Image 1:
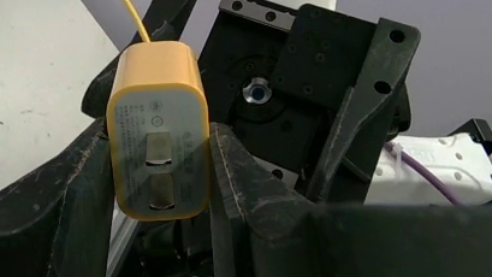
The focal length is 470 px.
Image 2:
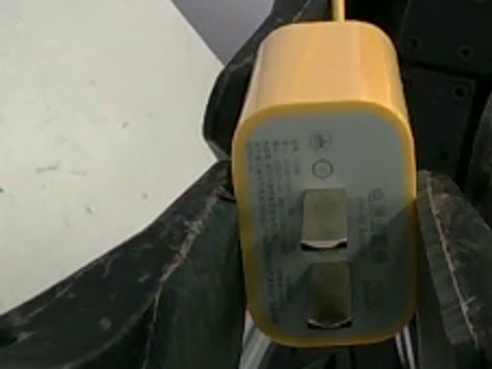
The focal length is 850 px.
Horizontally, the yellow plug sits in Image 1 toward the left.
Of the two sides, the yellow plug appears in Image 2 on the right.
